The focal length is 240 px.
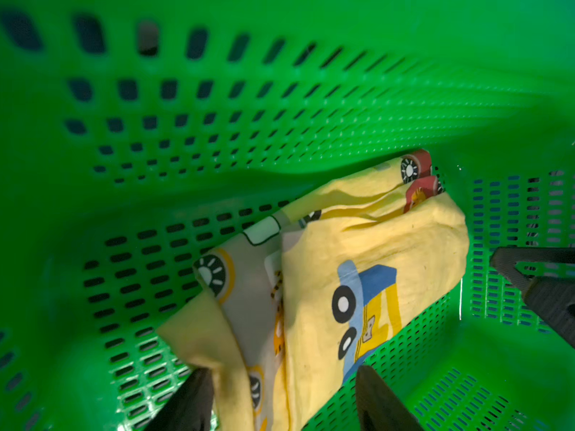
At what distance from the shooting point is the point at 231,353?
0.327ft

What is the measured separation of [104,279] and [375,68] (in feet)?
0.398

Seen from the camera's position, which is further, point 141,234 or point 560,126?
point 560,126

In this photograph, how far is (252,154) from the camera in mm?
96

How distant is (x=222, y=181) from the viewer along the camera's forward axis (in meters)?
0.107

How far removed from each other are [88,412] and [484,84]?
0.662 ft

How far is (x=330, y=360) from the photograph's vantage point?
0.416ft

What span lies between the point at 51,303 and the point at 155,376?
0.052 meters

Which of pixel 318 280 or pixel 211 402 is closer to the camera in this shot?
pixel 211 402

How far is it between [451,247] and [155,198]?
0.647ft

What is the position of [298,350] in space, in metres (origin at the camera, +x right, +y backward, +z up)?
(0.005, -0.114, -0.061)

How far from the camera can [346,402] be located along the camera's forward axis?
17.3 centimetres

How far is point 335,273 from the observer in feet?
0.423

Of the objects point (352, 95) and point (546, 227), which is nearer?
point (352, 95)

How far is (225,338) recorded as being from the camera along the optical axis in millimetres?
99

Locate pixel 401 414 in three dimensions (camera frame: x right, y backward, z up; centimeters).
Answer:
(3.2, -6.6, -5.2)

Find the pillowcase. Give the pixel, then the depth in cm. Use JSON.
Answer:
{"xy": [374, 238], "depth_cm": 14.7}

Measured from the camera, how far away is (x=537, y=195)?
0.620 ft
